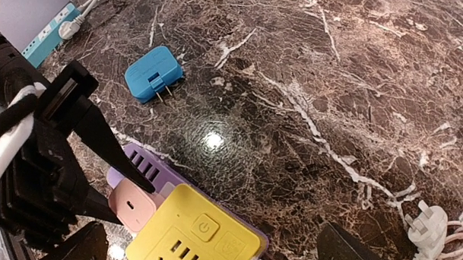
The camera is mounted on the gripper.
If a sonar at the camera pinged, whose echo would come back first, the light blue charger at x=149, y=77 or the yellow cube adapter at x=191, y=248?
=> the yellow cube adapter
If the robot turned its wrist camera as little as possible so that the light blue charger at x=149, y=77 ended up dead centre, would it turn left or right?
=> left
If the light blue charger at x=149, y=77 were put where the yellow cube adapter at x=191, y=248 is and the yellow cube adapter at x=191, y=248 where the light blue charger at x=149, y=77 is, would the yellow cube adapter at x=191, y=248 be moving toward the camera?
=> no
